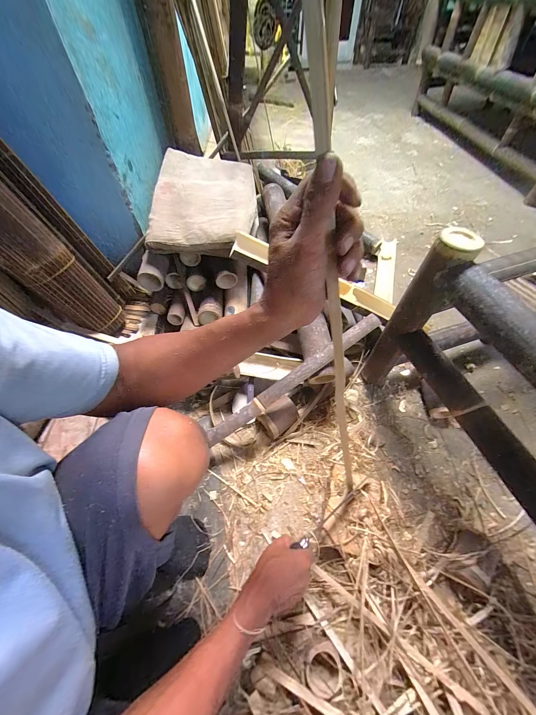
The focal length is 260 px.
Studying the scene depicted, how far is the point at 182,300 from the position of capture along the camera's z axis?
33.00 inches

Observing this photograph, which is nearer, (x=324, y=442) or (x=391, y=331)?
(x=391, y=331)

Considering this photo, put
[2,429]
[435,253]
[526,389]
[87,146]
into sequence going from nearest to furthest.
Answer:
[2,429] < [435,253] < [87,146] < [526,389]

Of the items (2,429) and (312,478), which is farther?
(312,478)

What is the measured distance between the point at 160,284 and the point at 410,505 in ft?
2.86

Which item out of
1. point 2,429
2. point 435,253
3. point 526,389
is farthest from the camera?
point 526,389

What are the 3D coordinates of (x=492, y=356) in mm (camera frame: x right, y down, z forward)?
(712, -3, 816)

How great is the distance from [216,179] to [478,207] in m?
1.36

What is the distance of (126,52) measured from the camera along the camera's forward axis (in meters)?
0.64

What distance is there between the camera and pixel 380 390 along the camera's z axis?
76.2cm

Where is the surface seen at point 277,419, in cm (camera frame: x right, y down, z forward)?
(2.6, 16.3, 67.2)

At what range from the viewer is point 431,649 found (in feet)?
1.48

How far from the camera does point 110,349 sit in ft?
0.97

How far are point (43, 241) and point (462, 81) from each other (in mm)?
2623

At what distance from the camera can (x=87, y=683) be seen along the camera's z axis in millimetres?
223

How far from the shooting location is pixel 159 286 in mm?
766

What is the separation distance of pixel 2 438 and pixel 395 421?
0.77m

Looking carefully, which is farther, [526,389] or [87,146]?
[526,389]

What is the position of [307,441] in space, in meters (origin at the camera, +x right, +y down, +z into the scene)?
(0.105, 0.221, 0.677)

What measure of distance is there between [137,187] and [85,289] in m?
0.36

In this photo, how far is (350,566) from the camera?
0.53 meters

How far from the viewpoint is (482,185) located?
55.65 inches

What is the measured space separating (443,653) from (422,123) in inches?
113.20
